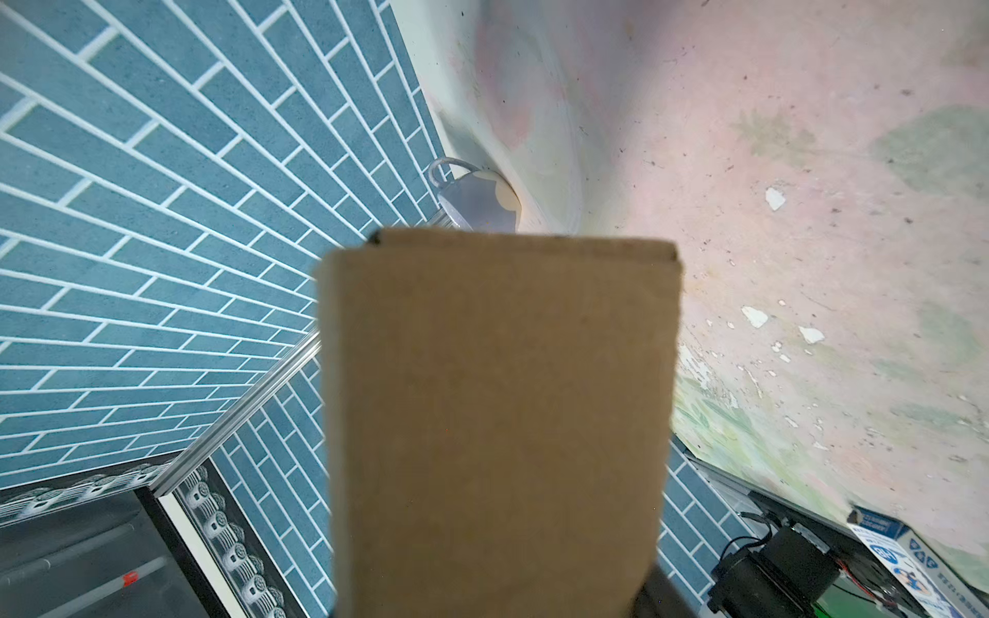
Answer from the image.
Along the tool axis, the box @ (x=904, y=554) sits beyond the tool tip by 10 cm.
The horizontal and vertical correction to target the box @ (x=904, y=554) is 31 cm to the right and 18 cm down.
